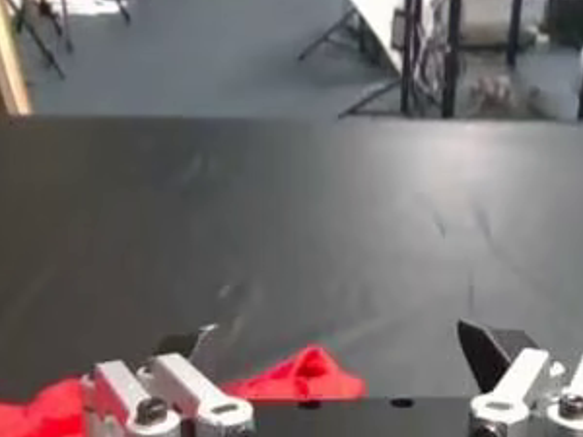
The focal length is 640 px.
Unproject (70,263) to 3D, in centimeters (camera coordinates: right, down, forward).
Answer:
(-13.3, 2.7, 39.3)

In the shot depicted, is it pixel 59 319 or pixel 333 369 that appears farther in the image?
pixel 59 319

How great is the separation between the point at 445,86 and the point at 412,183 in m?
1.858

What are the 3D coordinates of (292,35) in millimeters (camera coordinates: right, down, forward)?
(9, -1108, 3835)

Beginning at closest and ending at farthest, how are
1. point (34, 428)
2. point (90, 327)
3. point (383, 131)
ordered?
point (34, 428) < point (90, 327) < point (383, 131)

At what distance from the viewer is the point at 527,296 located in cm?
34.5

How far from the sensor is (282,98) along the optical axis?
115.22 inches

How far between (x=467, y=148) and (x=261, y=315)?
0.245m

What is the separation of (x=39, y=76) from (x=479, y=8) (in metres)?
2.593

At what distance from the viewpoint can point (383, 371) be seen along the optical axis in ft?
0.998

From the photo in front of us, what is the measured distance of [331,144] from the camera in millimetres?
515

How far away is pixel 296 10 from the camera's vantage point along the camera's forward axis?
436.6cm

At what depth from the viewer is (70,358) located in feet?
1.060

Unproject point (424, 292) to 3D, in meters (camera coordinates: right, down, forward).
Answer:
(0.073, 0.040, 0.352)

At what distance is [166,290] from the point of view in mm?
365

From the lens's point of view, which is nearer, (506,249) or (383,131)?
(506,249)

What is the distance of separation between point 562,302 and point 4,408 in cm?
27.7

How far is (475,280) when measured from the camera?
0.359 metres

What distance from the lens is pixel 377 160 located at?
491 mm

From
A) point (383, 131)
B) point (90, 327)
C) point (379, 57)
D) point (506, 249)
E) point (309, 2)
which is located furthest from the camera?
point (309, 2)

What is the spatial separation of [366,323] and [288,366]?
0.196ft

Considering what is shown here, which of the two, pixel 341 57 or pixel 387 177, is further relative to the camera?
pixel 341 57

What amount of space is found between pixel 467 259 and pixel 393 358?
0.096 metres
